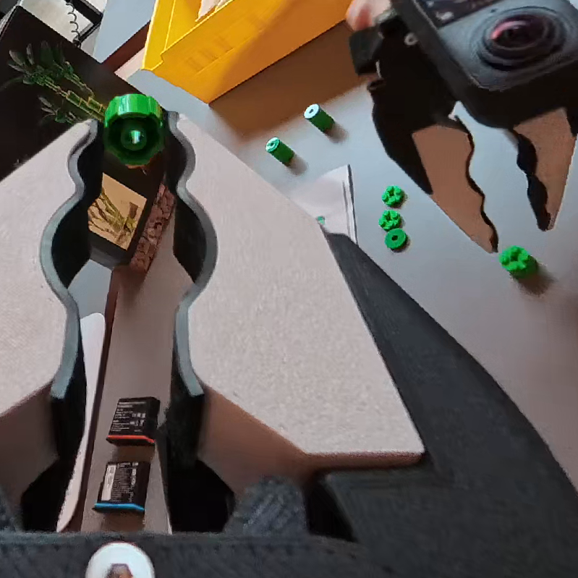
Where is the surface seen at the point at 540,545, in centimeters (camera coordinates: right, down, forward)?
(2.2, 2.3, 7.0)

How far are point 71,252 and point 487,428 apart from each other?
0.064 metres

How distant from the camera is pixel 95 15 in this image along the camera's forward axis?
10.579ft

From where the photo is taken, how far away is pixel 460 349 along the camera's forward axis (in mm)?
86

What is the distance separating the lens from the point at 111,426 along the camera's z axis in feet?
1.819

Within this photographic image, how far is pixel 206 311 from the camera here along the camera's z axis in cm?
8.3

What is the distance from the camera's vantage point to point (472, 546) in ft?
0.223

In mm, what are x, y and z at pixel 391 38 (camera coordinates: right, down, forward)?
(46, -120, 280)

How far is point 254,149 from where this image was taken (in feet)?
2.006

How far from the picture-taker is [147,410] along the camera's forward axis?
538 mm

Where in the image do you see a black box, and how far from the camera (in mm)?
[15, 120], 515 mm

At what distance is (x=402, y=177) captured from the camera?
1.576 feet
